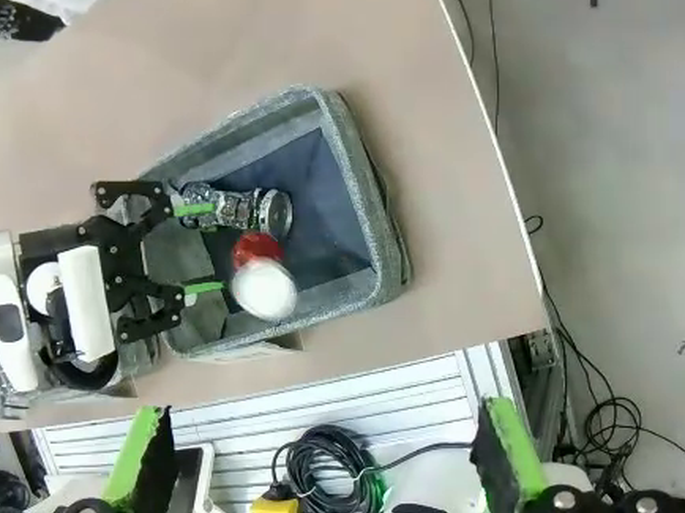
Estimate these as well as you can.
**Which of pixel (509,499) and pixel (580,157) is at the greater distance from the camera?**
Pixel (580,157) is the farther one.

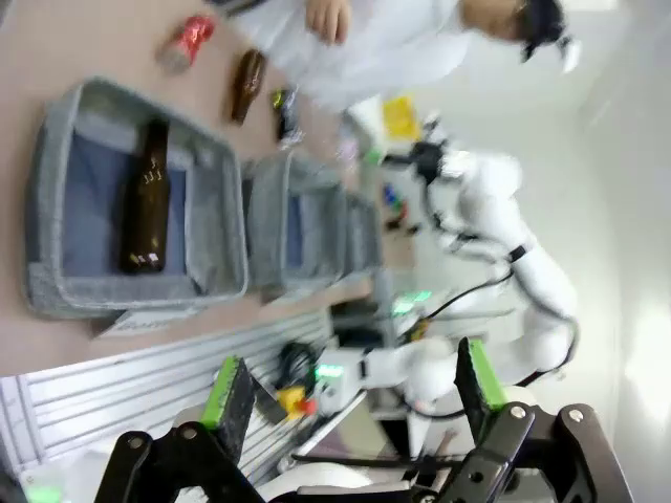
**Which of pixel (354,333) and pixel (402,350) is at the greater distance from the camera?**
Pixel (354,333) is the farther one.

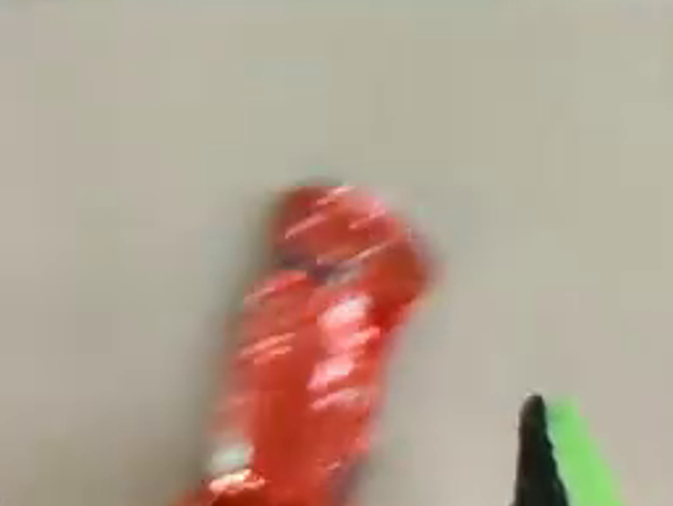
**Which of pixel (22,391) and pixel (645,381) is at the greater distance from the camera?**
Pixel (645,381) is the farther one.

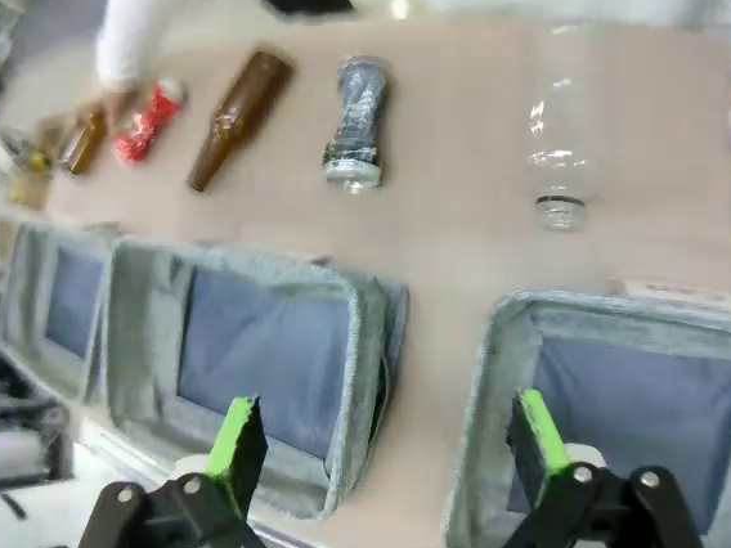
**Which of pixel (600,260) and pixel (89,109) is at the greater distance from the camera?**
Pixel (89,109) is the farther one.

